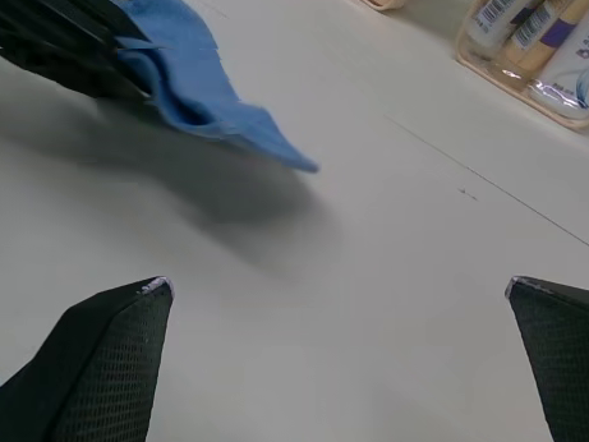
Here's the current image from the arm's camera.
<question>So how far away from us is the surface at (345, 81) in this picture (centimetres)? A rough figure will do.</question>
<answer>31 cm</answer>
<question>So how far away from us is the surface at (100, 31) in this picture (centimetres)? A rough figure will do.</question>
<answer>17 cm</answer>
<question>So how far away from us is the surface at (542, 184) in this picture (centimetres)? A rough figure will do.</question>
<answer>30 cm</answer>
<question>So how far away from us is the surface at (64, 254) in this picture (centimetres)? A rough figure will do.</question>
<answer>18 cm</answer>
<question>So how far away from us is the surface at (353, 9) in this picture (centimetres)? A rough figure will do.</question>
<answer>40 cm</answer>
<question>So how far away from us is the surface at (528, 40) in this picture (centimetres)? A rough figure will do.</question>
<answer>35 cm</answer>
